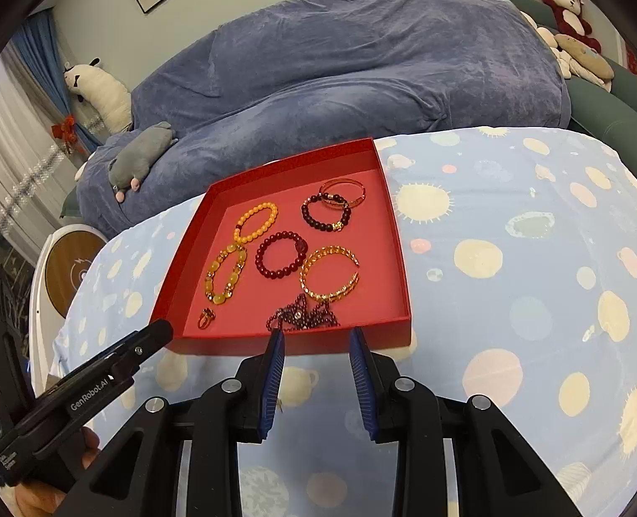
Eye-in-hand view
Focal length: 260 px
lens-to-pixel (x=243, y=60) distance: 914 mm.
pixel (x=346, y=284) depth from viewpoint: 221 mm.
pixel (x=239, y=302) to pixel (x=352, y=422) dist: 163 mm.
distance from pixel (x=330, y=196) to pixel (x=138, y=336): 252 mm.
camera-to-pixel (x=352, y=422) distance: 155 mm.
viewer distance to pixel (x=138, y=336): 136 mm.
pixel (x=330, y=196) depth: 308 mm.
